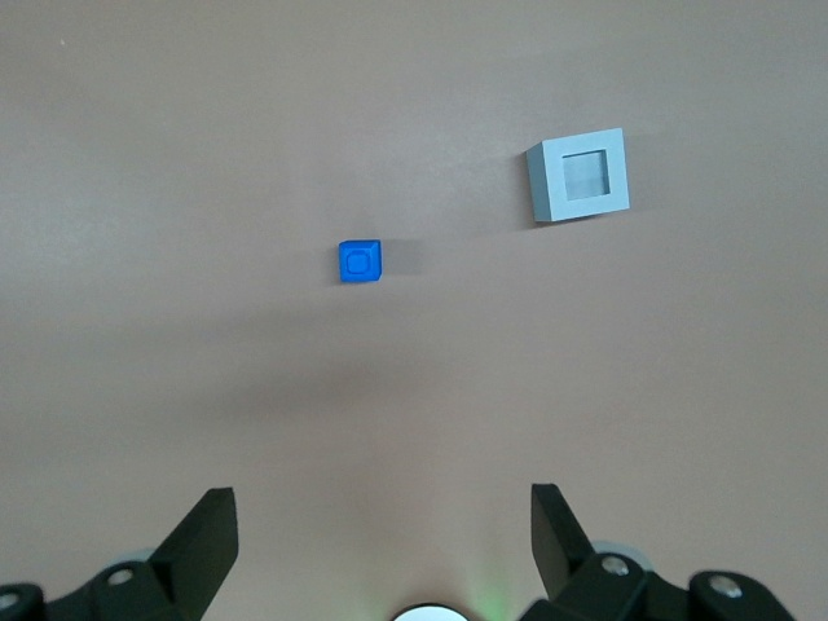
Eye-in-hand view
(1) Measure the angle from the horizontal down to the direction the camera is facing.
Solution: ~80°
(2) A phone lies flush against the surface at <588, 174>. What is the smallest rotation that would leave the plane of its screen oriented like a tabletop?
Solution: ~3°
